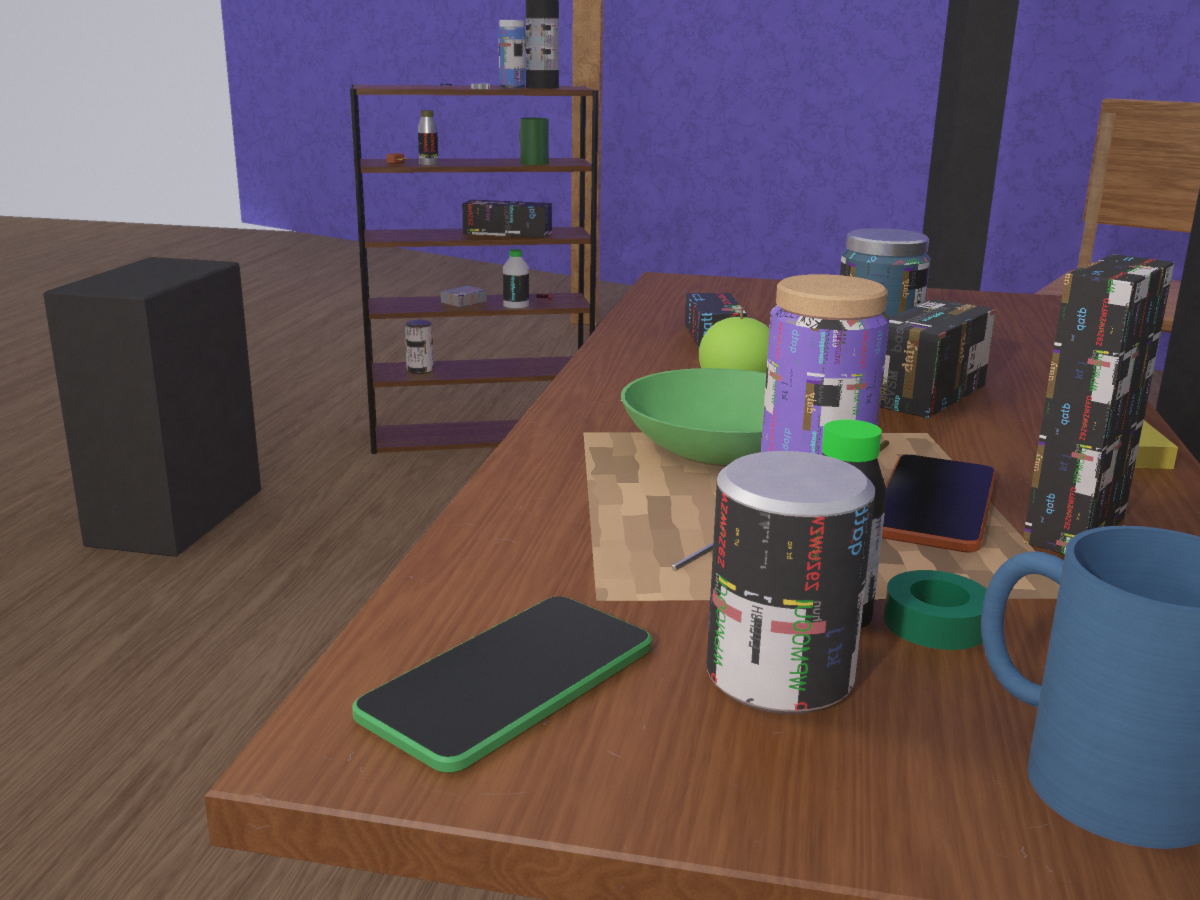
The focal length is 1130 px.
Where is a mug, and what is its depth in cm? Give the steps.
Pixel: (1114, 682)
Edge pixels: (1090, 529), (1090, 831)
Apparent span = 831 - 529 = 302 px
Real span ≈ 12.5 cm
Depth = focal length * real span / apparent span = 1130 * 12.5 / 302 = 46.8 cm
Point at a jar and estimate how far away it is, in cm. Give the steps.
Pixel: (823, 358)
Edge pixels: (767, 361), (883, 369)
Apparent span = sqrt((883 - 767)^2 + (369 - 361)^2) = 116 px
Real span ≈ 7.4 cm
Depth = focal length * real span / apparent span = 1130 * 7.4 / 116 = 72.1 cm
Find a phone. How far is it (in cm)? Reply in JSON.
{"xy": [500, 682], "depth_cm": 55.1}
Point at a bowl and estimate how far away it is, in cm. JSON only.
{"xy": [700, 409], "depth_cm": 93.1}
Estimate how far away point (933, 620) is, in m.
0.598
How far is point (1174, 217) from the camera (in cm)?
255.5
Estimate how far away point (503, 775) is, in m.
0.496
